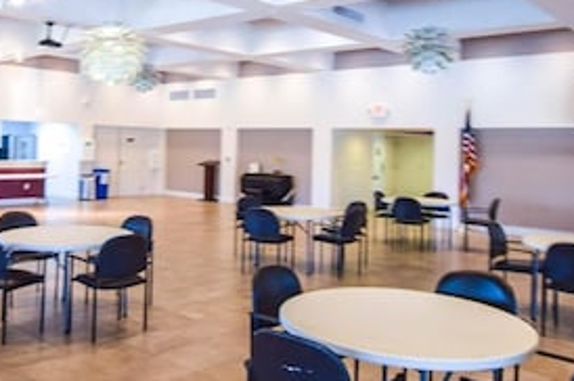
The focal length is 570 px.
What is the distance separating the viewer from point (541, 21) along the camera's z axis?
29.4 feet

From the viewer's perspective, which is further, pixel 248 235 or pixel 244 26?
pixel 244 26

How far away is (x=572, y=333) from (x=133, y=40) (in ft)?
17.8

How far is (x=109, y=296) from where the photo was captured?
6265 millimetres

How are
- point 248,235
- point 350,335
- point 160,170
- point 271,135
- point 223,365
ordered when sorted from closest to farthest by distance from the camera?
1. point 350,335
2. point 223,365
3. point 248,235
4. point 271,135
5. point 160,170

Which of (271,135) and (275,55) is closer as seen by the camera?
(275,55)

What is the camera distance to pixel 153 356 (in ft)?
14.8

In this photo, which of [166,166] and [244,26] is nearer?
[244,26]

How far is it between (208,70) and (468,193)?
23.1 feet

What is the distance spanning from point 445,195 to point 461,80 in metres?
2.35

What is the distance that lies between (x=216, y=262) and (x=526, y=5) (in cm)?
599

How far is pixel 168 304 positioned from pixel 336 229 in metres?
2.92

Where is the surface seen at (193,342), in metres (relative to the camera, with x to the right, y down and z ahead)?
(-0.82, 1.25, 4.88)

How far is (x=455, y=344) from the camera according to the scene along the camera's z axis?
8.93 feet

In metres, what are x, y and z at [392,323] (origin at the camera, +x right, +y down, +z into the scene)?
(0.48, 0.63, 2.97)

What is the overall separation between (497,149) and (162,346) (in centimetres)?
909

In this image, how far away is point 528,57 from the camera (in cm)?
1125

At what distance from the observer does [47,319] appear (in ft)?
17.3

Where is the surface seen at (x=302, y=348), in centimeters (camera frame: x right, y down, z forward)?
(4, 61, 238)

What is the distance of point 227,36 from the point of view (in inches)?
429

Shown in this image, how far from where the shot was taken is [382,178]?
54.3ft

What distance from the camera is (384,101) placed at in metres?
13.0

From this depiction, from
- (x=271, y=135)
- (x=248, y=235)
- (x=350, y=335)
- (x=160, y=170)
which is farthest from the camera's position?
(x=160, y=170)
